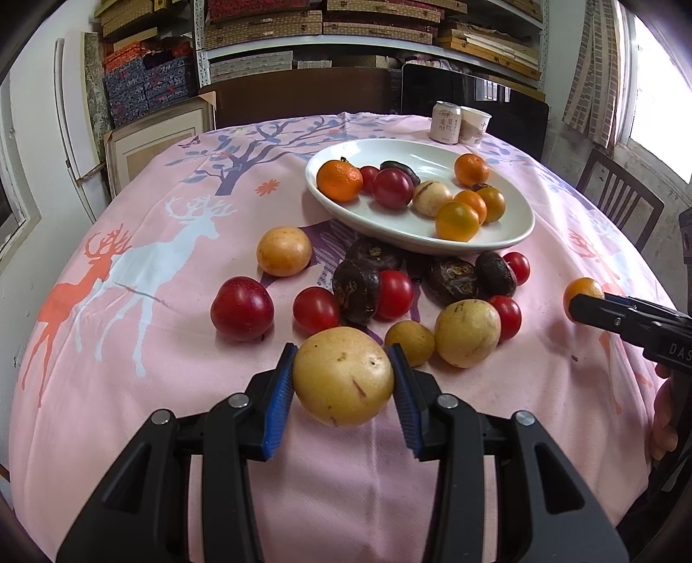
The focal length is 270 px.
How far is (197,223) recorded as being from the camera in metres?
0.250

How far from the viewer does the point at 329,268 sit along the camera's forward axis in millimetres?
210

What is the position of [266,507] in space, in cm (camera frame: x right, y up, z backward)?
(-3.6, -10.5, -9.0)

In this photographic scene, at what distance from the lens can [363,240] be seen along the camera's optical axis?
20.6cm

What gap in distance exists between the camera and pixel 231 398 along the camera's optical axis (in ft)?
0.252

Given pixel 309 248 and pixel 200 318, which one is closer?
pixel 200 318

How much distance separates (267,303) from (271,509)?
116mm

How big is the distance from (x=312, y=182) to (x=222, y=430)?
225mm

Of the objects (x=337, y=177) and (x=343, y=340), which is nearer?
(x=343, y=340)

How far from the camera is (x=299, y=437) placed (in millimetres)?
119

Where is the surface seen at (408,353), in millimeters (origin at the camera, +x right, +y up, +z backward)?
(36, -37, -139)

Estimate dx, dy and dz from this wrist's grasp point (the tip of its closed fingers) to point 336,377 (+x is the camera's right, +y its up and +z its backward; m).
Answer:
(-0.002, 0.002, 0.038)

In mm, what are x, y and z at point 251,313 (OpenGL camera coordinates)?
(-51, -16, -144)

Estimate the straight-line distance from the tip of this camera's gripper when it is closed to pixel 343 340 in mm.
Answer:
31

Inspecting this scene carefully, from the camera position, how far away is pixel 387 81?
97.9 centimetres

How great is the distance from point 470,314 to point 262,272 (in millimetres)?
154

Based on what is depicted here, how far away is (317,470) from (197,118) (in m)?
1.330

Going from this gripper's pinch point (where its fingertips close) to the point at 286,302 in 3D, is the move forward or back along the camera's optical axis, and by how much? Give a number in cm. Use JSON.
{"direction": "forward", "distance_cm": 5.5}

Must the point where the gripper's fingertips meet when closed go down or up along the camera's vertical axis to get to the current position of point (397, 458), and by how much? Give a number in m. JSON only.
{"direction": "down", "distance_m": 0.052}

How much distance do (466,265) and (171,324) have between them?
0.220 metres

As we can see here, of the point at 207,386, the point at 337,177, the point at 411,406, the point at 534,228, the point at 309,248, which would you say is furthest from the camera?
the point at 534,228

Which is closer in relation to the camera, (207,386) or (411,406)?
(411,406)

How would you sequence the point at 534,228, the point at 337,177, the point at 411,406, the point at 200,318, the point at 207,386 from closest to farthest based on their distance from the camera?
the point at 411,406
the point at 207,386
the point at 200,318
the point at 337,177
the point at 534,228

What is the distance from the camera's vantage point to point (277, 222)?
25.2 centimetres

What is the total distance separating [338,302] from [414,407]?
0.299ft

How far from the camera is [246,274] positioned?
20.3 centimetres

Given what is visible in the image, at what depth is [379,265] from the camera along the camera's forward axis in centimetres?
18.5
